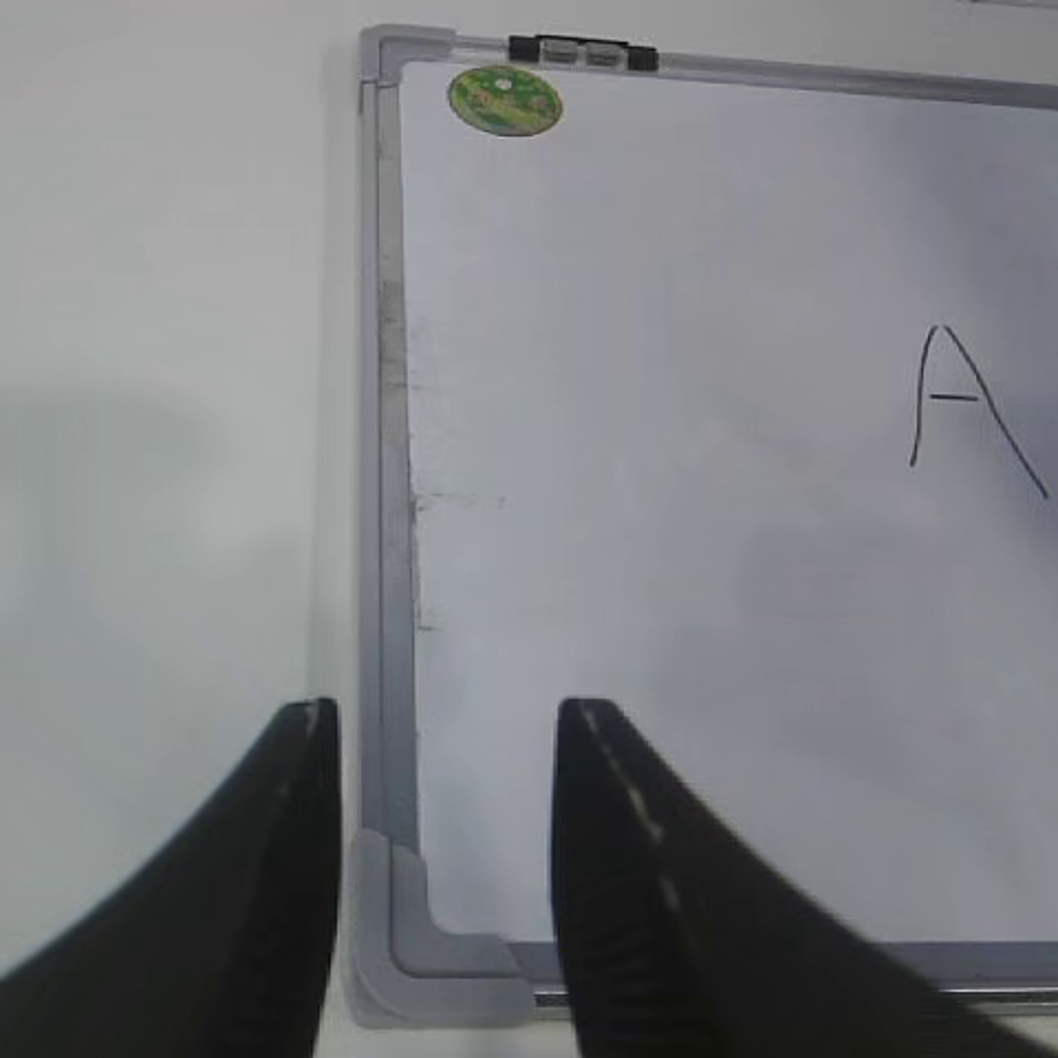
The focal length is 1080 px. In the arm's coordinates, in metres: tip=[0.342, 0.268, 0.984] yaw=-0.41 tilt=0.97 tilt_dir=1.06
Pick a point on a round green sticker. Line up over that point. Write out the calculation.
Round green sticker: pixel (503, 100)
Going straight down, the gripper lands at: (323, 1021)
Error right in the picture ~ 0.054 m
Error up in the picture ~ 0.369 m
Picture right, in the arm's axes = (cos(yaw), sin(yaw)) = (cos(-0.41), sin(-0.41)) = (0.917, -0.399)
Picture up, in the arm's axes = (-sin(yaw), cos(yaw)) = (0.399, 0.917)
Move = error right * picture right + error up * picture up = 0.054 * (0.917, -0.399) + 0.369 * (0.399, 0.917) = (0.197, 0.317) m
Goal = tip + move = (0.342, 0.268) + (0.197, 0.317) = (0.539, 0.585) m
Length of the move = sqrt(0.197**2 + 0.317**2) = 0.373 m
Lined up before moving (within 0.02 m)? 0.373 >= 0.02, so no
